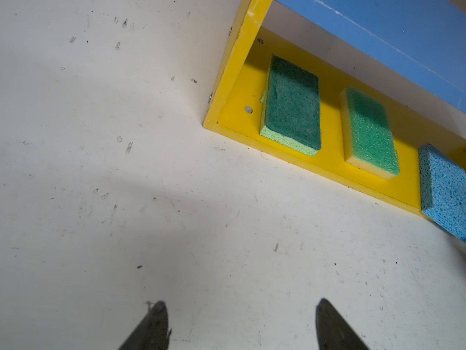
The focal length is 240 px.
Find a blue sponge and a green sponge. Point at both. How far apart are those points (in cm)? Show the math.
Blue sponge: pixel (446, 202), depth ≈ 31.7 cm
Green sponge: pixel (290, 115), depth ≈ 26.4 cm
Difference in the image plane ≈ 23.8 cm
Depth difference = 31.7 - 26.4 = 5.3 cm
Total distance = √(difference in the image plane² + depth difference²) = √(23.8² + 5.3²) = 24.4 cm
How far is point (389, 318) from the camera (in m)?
0.24
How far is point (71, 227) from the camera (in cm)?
17.0
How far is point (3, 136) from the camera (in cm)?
17.8
